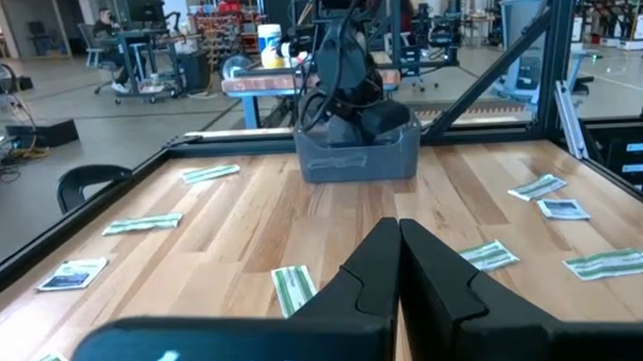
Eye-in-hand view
(1) How far is it, along the gripper's heading, from the fingertips to the green-printed strip seen at 631,251?
A: 11 inches
B: 18 inches
Solution: A
(2) left or right of the jaws: the green-printed strip seen at 631,251
A: left
B: right
Solution: B
(3) My hand camera: how far up or down to the green-printed strip seen at 631,251 from my aim?
A: 7 inches up
B: 7 inches down
Solution: B
